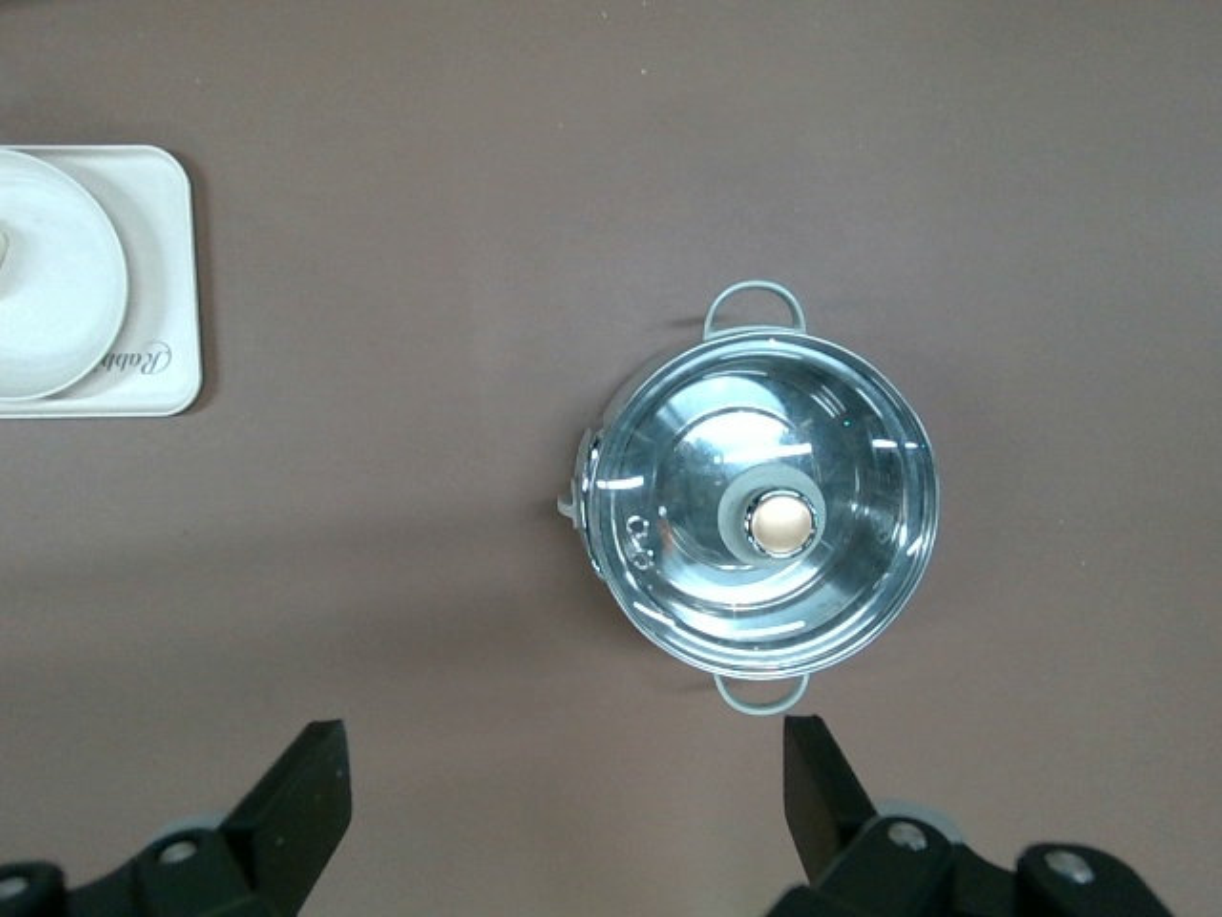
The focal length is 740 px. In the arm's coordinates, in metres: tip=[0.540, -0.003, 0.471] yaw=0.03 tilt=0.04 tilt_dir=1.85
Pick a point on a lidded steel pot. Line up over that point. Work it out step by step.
Lidded steel pot: at (764, 505)
Going straight down, the gripper lands at: (601, 508)
Offset right in the image ≈ 0.102 m
Offset up in the image ≈ 0.009 m
Image right, in the arm's axes = (cos(yaw), sin(yaw)) = (cos(0.03), sin(0.03)) = (1.000, 0.030)
Image up, in the arm's axes = (-sin(yaw), cos(yaw)) = (-0.030, 1.000)
Move = offset right × image right + offset up × image up = 0.102 × (1.000, 0.030) + 0.009 × (-0.030, 1.000) = (0.102, 0.012) m
Goal = tip + move = (0.540, -0.003) + (0.102, 0.012) = (0.642, 0.009) m
Distance to move = √(0.102² + 0.012²) = 0.103 m
Lined up to begin with (within 0.02 m)? 0.103 ≥ 0.02, so no
